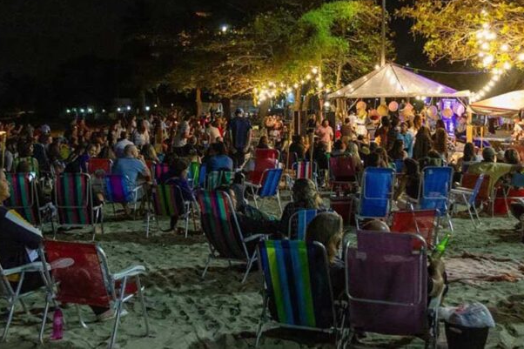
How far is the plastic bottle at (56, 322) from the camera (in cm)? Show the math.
Opposite edges: (59, 308), (56, 340)
Real size: about 23.8 cm
Size in pixels = sqrt((59 - 56)^2 + (340 - 308)^2) = 32 px
Focal length: about 570 px
Depth = focal length * real size / size in pixels = 570 * 23.8 / 32 = 423.9 cm
